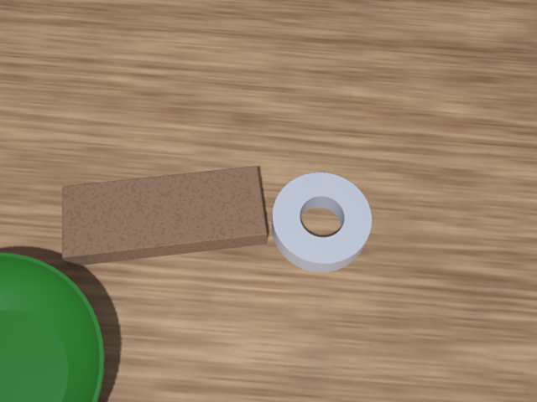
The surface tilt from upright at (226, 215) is 90 degrees.
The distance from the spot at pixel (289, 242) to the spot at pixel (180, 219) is 7.7 centimetres.
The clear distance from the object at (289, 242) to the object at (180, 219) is 0.5 centimetres.
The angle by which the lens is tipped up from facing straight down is 25 degrees.
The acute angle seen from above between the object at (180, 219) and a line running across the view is 8 degrees.
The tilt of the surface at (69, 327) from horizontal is 34 degrees.
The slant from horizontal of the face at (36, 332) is 0 degrees.
